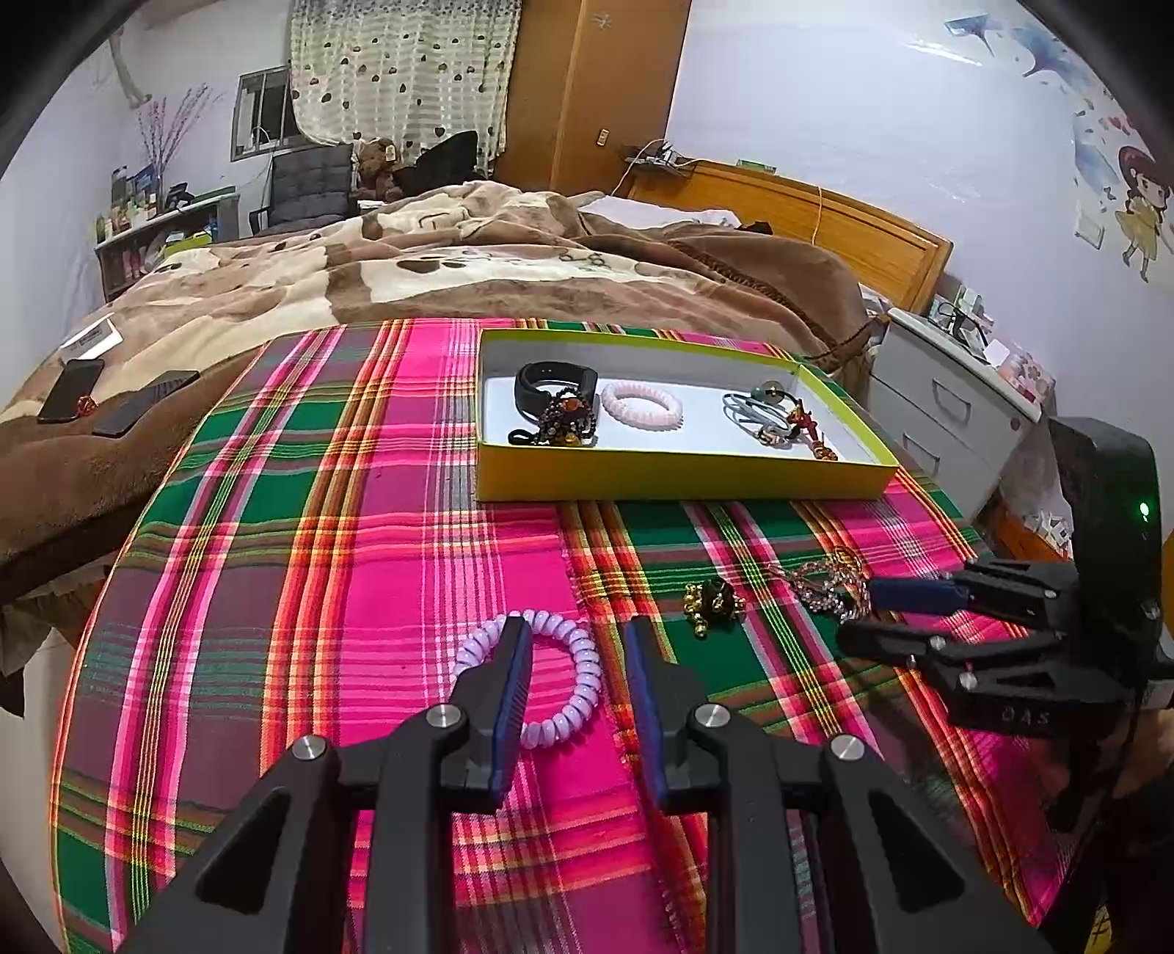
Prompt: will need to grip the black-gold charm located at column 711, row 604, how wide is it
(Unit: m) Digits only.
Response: 0.023

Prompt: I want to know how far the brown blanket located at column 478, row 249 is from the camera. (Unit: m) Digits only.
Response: 0.890

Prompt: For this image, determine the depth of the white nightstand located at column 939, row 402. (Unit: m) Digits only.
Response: 0.703

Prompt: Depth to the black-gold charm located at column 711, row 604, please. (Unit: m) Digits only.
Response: 0.182

